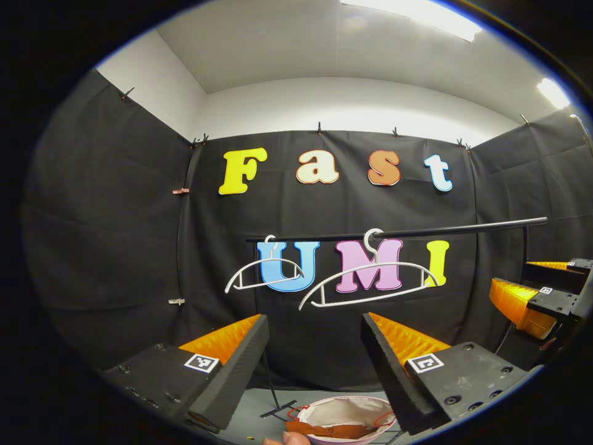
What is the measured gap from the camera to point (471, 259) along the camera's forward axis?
0.853 m

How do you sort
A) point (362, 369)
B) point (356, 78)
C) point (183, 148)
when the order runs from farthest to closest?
1. point (356, 78)
2. point (183, 148)
3. point (362, 369)

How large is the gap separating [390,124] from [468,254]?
1.169 meters

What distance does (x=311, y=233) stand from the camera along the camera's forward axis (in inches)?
40.16

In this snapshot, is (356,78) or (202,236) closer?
(202,236)

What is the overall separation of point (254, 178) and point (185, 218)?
490 millimetres

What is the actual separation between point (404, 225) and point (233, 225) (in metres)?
0.932

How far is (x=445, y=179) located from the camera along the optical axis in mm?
965

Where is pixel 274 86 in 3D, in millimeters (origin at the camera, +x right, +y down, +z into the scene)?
(-263, -1553, 1531)

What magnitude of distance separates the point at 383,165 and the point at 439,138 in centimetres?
67.6

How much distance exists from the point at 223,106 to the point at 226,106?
3.1 cm

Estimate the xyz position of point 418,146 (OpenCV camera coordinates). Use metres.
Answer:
(0.791, -0.583, 1.031)

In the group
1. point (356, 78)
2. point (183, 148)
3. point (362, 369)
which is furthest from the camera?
point (356, 78)

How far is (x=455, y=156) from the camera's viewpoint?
992 millimetres

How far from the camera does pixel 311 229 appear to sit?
3.358 ft

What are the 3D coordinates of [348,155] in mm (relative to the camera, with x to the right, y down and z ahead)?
(298, -454, 1080)

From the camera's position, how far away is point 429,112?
1165 mm

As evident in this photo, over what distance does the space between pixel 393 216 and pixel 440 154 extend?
66.5cm

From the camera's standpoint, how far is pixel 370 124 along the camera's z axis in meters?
1.161

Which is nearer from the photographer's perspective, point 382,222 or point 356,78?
point 382,222

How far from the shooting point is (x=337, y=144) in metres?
1.112

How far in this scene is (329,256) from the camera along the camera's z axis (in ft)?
3.166

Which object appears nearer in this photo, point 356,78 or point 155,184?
point 155,184
